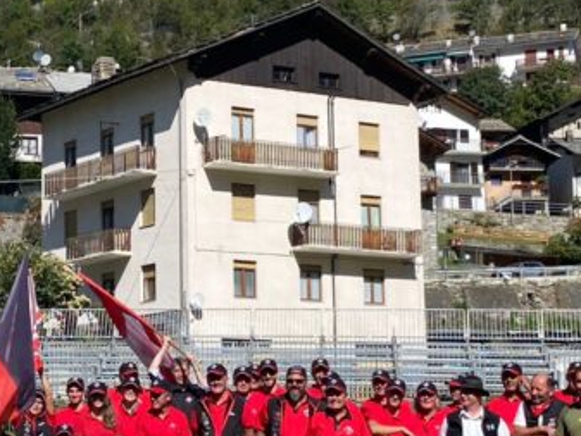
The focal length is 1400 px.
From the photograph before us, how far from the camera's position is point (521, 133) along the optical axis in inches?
3212

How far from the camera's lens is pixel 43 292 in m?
42.1

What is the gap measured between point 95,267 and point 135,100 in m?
5.91

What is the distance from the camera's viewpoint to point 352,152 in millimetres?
47749

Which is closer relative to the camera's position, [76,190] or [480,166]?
[76,190]

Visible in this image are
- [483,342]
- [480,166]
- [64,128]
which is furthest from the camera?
[480,166]

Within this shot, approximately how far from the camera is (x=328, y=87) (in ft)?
156

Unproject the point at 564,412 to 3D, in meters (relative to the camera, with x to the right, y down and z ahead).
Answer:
(2.51, 1.80, 13.44)

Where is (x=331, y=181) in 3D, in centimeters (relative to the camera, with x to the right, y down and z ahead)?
(135, -122, 4723)

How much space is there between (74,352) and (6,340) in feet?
61.4

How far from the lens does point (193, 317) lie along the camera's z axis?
3788 cm

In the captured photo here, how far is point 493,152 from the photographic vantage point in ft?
254

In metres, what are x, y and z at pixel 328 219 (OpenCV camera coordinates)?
(1.22, 0.05, 46.88)

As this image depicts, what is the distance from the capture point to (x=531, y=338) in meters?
33.6

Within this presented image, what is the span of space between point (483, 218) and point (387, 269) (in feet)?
72.3

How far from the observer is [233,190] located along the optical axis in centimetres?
4511

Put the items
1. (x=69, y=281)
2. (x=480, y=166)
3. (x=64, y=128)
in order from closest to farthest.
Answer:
1. (x=69, y=281)
2. (x=64, y=128)
3. (x=480, y=166)

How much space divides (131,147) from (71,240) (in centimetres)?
435

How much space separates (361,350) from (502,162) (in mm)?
47779

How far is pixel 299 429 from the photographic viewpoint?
14313 millimetres

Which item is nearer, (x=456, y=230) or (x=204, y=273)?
(x=204, y=273)

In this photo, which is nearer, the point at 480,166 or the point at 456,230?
the point at 456,230

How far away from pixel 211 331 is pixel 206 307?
3361mm
